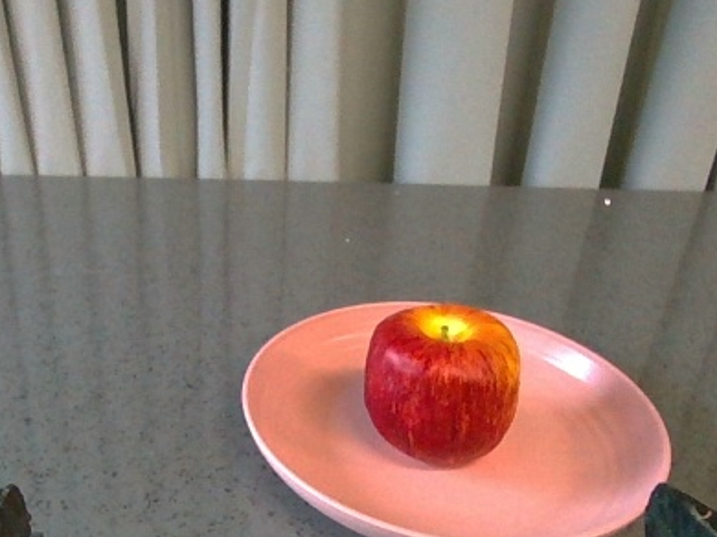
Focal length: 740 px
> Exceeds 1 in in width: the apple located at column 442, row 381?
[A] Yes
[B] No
[A] Yes
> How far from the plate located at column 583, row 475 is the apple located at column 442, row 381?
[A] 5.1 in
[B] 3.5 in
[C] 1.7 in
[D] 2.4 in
[B] 3.5 in
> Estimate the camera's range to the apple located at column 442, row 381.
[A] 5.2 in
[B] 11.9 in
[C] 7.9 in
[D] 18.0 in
[B] 11.9 in
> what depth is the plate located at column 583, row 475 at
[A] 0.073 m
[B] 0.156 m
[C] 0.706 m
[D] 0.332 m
[D] 0.332 m
